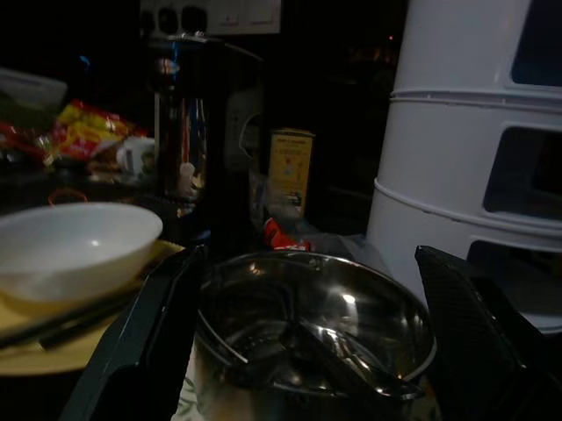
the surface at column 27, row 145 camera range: 746 millimetres.
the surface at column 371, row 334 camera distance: 254 millimetres.
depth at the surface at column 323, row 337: 261 millimetres.
